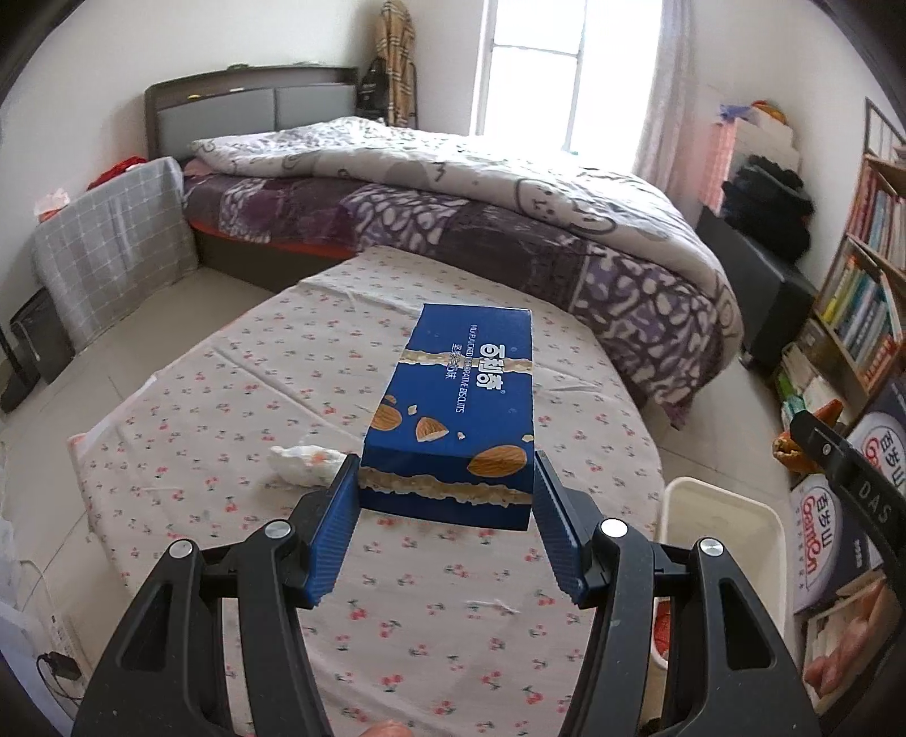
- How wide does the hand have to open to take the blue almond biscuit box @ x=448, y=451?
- About 5.3 cm
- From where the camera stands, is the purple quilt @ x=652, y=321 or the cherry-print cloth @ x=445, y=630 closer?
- The cherry-print cloth
